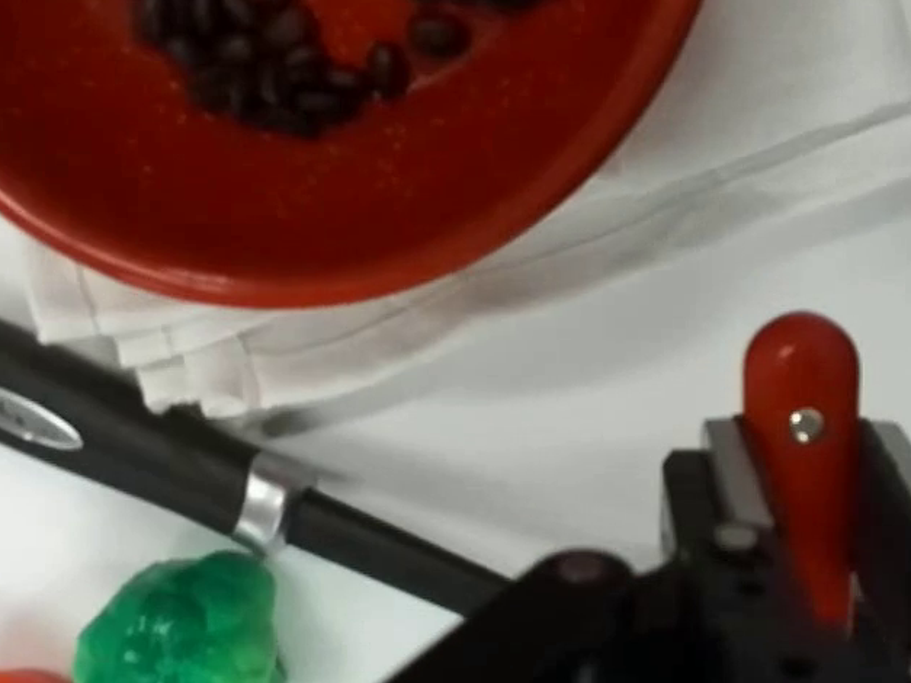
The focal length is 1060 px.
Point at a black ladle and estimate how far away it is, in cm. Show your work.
Location: (93, 406)
Endpoints: (145, 502), (185, 416)
Size in the image = sqrt((185 - 145)^2 + (502 - 416)^2) = 95 px
Actual size: about 2.3 cm
Depth = focal length * actual size / size in the image = 1060 * 2.3 / 95 = 25.7 cm
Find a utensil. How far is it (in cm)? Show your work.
Location: (802, 382)
Endpoints: (759, 469), (857, 472)
Size in the image = sqrt((857 - 759)^2 + (472 - 469)^2) = 98 px
Actual size: about 1.5 cm
Depth = focal length * actual size / size in the image = 1060 * 1.5 / 98 = 16.2 cm
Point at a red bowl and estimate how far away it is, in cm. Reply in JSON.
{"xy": [298, 253], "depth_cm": 19.6}
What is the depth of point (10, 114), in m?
0.202
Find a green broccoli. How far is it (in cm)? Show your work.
Location: (182, 666)
Endpoints: (73, 679), (281, 655)
Size in the image = sqrt((281 - 73)^2 + (679 - 655)^2) = 209 px
Actual size: about 5.0 cm
Depth = focal length * actual size / size in the image = 1060 * 5.0 / 209 = 25.4 cm
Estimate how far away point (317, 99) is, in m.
0.226
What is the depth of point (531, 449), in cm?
28.0
